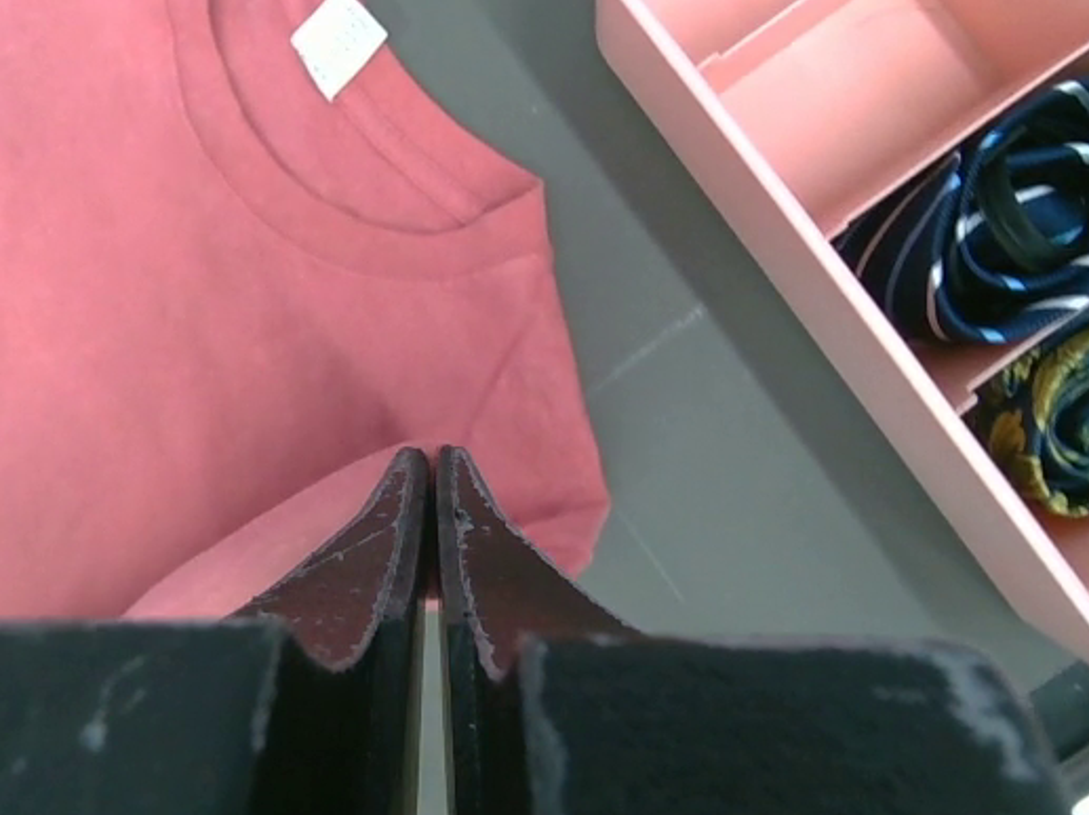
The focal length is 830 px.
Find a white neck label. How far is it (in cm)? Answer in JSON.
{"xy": [340, 38], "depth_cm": 30.5}
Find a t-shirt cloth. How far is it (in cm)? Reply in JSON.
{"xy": [129, 302], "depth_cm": 31.9}
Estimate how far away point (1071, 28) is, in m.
0.255
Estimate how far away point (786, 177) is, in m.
0.301
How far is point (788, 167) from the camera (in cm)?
30.1
